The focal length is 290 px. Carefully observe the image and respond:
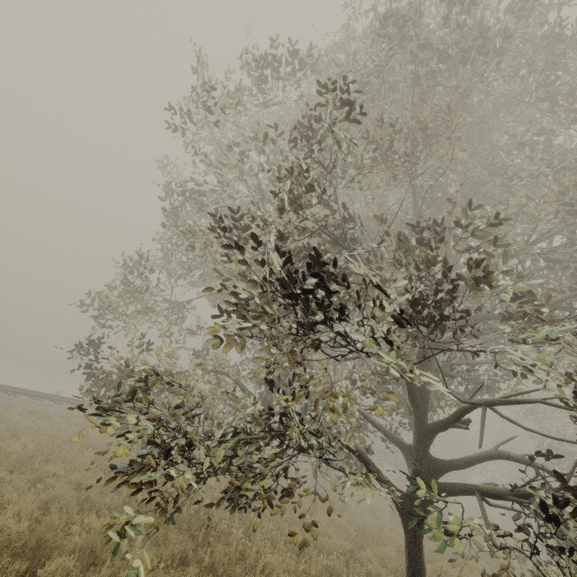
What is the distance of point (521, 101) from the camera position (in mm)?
7152

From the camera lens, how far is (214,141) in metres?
12.6

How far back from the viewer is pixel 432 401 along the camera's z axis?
30.0 feet

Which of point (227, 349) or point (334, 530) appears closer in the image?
point (227, 349)

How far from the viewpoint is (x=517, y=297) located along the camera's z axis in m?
4.45

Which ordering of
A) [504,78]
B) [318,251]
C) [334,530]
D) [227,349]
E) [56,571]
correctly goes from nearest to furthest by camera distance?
[318,251] → [227,349] → [56,571] → [504,78] → [334,530]

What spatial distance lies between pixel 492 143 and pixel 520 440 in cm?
3103

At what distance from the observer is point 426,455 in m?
5.87

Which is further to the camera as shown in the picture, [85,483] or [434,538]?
[85,483]

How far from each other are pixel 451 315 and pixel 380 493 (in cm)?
298

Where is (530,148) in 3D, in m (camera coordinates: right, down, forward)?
(5.80, -3.36, 6.91)

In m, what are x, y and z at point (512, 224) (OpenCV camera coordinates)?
(4.95, -1.42, 6.38)

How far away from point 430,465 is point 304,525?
3947 mm

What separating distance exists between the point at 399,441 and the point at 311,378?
14.9 ft

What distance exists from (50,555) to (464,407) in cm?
731

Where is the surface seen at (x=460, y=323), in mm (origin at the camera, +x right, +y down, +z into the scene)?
(4160, 841, 6988)

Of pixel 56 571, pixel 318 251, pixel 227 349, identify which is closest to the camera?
pixel 318 251

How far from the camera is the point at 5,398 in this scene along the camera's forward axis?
14.3m

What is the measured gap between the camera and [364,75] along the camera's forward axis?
6.78 meters

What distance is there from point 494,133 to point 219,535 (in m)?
14.6

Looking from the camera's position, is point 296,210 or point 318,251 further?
point 296,210

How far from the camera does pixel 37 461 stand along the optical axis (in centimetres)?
790

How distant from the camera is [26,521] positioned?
479 centimetres
